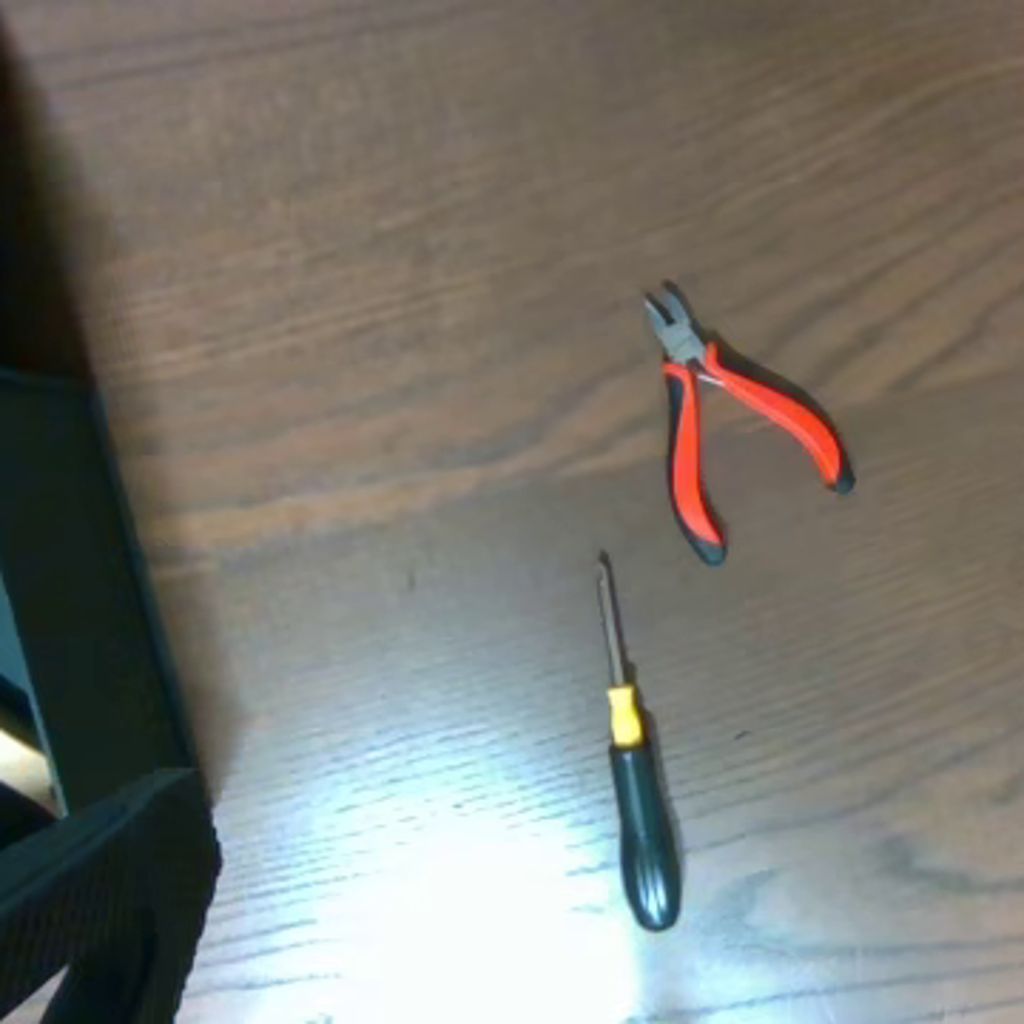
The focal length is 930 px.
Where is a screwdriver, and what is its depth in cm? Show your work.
Pixel: (649, 849)
Edges: (605, 555), (659, 930)
Size in pixels = √((659 - 605)² + (930 - 555)²) = 379 px
Physical size ≈ 15.3 cm
Distance from the camera = focal length · physical size / size in pixels = 930 · 15.3 / 379 = 37.5 cm
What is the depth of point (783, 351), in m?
0.377
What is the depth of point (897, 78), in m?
0.374
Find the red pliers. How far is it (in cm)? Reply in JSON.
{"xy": [701, 359], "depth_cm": 36.5}
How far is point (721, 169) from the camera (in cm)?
37.3
